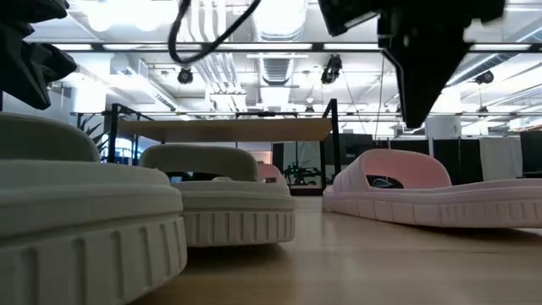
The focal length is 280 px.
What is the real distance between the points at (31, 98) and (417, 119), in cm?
37.5
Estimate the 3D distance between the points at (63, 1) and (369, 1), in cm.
33.9
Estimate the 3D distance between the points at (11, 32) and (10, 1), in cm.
3.7
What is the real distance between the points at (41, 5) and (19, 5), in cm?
1.9
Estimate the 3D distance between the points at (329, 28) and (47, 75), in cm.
37.8
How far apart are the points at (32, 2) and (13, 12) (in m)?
0.026
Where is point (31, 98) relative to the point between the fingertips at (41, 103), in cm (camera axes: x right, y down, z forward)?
-0.5, -0.4, -0.7
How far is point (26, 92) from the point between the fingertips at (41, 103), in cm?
1.5
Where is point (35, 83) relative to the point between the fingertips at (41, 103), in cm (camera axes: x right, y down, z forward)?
-0.4, -2.0, -0.3
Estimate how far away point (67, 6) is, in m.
0.328
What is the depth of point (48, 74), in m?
0.371
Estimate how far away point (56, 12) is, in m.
0.314
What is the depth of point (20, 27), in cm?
30.8
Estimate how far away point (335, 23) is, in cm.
23.3
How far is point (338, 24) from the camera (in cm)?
23.3
